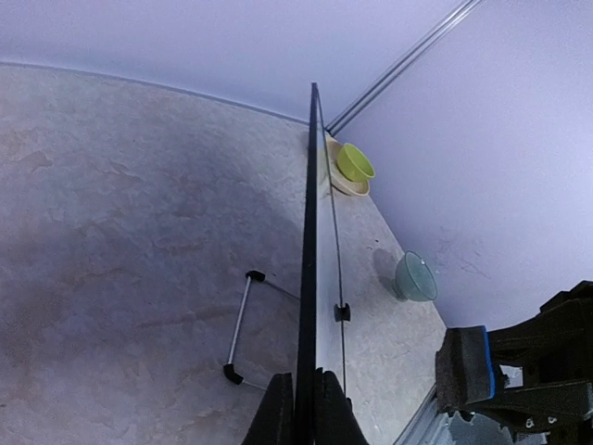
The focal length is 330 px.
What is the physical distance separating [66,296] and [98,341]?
2.08 inches

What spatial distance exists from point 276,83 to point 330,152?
22.6 centimetres

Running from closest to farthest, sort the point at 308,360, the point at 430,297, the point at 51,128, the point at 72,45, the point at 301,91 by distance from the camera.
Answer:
the point at 308,360 < the point at 51,128 < the point at 72,45 < the point at 430,297 < the point at 301,91

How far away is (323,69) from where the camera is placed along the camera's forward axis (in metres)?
0.756

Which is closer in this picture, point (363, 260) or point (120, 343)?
point (120, 343)

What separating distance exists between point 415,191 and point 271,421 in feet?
2.925

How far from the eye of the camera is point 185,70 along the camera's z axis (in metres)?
0.566

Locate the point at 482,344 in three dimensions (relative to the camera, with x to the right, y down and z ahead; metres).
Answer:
(0.085, 0.056, 0.127)

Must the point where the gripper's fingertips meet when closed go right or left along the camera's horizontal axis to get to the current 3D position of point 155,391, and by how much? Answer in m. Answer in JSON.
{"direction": "left", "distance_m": 0.134}

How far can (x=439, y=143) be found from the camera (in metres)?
0.823

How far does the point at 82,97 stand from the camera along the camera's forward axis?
1.259 ft

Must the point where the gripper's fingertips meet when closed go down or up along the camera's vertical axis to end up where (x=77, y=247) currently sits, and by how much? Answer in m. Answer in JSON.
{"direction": "up", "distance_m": 0.026}

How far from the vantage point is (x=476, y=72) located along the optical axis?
732 millimetres

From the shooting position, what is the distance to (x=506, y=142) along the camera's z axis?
704 mm

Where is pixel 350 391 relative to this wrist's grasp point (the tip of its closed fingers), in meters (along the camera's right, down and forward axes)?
(0.075, 0.190, 0.328)

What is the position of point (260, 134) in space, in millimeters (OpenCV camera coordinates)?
(-77, -186, 671)

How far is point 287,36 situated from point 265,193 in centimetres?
34.3

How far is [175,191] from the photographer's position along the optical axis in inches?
16.61

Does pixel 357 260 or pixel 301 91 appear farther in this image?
pixel 301 91

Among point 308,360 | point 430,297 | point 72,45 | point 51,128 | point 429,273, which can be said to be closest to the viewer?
point 308,360

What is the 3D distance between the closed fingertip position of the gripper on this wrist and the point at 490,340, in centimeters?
11.3

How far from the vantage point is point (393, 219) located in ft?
3.046

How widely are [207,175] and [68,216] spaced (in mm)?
231

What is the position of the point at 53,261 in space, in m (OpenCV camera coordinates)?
(-0.237, 0.038, 0.255)

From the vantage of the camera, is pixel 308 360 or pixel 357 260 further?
pixel 357 260

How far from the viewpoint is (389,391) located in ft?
1.556

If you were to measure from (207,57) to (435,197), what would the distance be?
667 mm
